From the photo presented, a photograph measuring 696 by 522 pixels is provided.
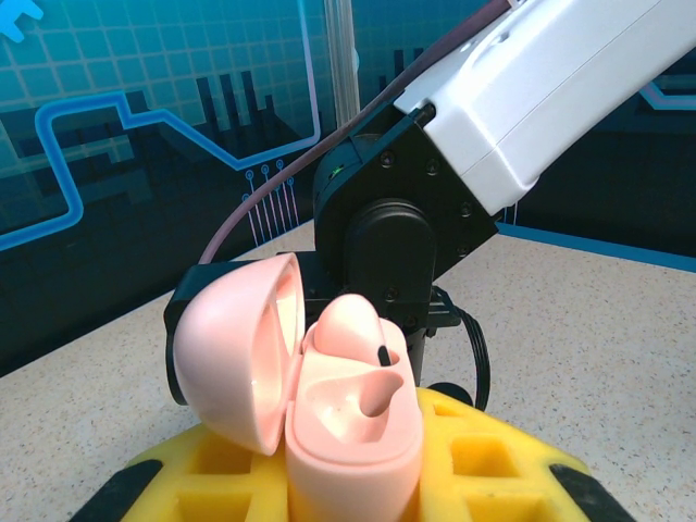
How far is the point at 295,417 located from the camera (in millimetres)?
60

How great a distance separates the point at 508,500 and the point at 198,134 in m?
0.714

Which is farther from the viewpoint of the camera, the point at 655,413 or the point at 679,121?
the point at 679,121

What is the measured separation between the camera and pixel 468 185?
16.0 cm

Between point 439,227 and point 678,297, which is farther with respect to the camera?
point 678,297

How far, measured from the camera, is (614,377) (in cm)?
41.7

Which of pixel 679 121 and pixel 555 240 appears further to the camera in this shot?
pixel 555 240

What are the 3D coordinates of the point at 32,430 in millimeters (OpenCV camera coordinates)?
(-328, 176, 434)

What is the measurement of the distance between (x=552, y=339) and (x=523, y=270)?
16.2 centimetres

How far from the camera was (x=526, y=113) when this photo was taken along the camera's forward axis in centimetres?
15.4

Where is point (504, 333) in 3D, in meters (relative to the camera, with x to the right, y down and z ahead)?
(0.183, 0.085, 0.495)

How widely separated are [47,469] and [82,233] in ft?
1.024

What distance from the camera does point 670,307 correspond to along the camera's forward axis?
50.6cm

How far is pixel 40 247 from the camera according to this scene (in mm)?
544

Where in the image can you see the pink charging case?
(353, 435)

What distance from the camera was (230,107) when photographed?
2.323 ft

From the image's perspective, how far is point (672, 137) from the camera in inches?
22.66

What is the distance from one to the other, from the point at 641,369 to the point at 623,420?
0.079m
